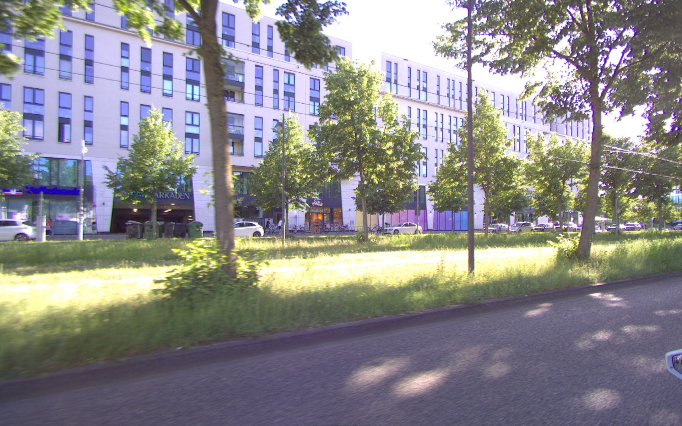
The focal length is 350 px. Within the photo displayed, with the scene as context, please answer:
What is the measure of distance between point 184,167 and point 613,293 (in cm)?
2595

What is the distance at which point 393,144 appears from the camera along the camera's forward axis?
58.8 ft

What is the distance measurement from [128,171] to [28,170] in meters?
5.17

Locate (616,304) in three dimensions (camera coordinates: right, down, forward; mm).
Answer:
(4873, 1525, 6237)

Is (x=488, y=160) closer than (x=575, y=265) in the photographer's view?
No

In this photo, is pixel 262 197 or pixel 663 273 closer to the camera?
pixel 663 273

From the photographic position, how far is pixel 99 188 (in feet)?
111

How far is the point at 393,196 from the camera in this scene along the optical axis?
1333 inches

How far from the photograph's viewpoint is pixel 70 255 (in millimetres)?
11385

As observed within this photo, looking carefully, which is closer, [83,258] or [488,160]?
[83,258]

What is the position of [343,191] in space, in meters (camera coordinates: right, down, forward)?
(0.02, -3.12, 47.88)

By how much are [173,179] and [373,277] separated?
21.7m

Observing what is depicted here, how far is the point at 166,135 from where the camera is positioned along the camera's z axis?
24568 mm

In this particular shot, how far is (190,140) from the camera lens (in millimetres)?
38095

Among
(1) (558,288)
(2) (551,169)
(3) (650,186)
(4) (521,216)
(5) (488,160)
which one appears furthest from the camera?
(4) (521,216)

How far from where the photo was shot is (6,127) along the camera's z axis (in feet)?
70.4

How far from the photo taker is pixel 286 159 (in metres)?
29.7

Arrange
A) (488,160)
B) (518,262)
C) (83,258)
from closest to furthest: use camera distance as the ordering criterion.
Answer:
(518,262), (83,258), (488,160)

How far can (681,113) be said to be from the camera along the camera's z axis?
1381 cm

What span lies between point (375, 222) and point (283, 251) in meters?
36.9

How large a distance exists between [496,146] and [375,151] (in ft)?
28.5

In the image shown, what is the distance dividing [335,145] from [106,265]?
1206 centimetres

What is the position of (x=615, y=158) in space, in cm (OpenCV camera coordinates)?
(2528, -512, 3255)
